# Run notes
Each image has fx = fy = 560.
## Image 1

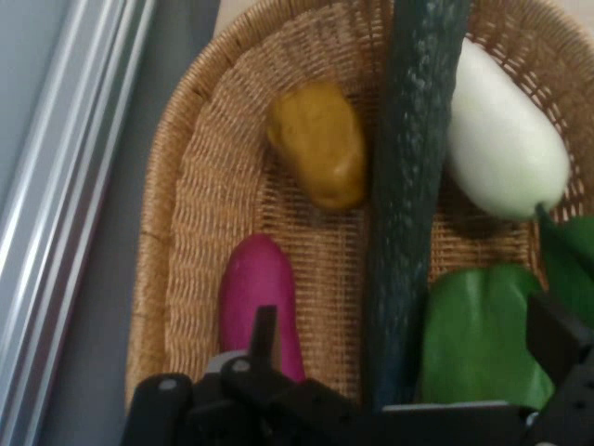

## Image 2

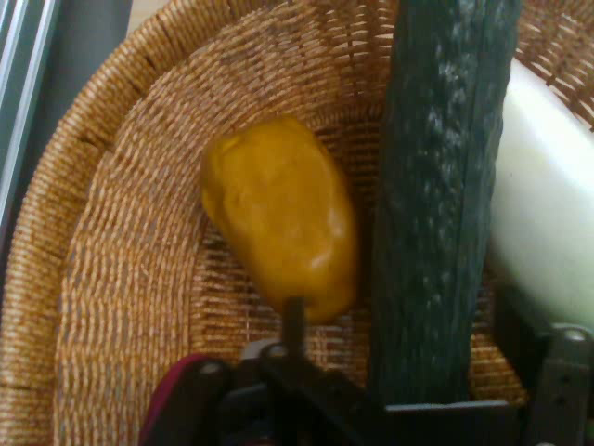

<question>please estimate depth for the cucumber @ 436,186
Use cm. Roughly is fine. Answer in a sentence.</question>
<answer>The cucumber @ 436,186 sits about 18 cm away.</answer>
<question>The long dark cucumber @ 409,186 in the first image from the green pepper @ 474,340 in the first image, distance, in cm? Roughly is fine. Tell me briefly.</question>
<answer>Around 8 cm, point to point.</answer>
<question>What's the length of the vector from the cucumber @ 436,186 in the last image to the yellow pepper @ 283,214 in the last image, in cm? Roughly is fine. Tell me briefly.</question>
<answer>About 6 cm.</answer>
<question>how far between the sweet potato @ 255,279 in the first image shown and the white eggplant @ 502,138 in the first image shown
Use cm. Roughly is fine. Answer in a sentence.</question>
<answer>I'd say 16 cm.</answer>
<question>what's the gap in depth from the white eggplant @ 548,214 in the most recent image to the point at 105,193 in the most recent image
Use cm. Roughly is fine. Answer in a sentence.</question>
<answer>Depth difference is 5 cm.</answer>
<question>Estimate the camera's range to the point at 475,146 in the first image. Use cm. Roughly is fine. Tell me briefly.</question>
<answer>Roughly 31 cm from the viewpoint.</answer>
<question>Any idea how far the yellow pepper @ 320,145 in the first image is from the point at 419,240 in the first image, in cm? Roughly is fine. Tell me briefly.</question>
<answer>Roughly 8 cm.</answer>
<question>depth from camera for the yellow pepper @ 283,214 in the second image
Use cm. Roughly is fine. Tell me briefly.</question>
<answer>Maybe 21 cm.</answer>
